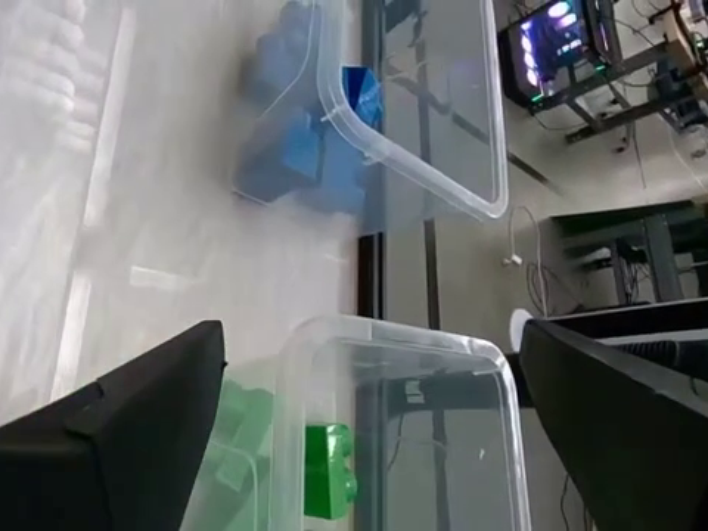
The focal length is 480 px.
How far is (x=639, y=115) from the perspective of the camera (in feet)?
10.992

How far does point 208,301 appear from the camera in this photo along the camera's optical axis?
1.119 ft

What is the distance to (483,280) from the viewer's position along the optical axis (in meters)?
2.351

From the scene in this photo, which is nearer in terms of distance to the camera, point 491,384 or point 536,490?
point 491,384

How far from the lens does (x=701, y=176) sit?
376.0 cm

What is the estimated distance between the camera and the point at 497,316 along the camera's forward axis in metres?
2.377

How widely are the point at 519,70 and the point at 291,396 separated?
316.1 centimetres

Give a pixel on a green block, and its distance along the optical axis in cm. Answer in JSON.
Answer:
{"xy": [329, 471], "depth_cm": 33.6}

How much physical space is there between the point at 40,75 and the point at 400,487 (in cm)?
38.7

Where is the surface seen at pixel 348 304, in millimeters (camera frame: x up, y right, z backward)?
(-36, -6, -441)

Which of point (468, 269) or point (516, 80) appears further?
point (516, 80)

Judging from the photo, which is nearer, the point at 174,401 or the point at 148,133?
the point at 174,401

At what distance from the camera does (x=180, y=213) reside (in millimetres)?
340

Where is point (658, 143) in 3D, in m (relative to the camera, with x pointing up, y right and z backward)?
(0.963, 2.403, -3.959)

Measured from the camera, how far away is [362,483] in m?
0.394

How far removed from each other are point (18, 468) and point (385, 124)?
19.44 inches

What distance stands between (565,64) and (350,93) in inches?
113.17

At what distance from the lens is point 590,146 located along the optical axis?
154.75 inches
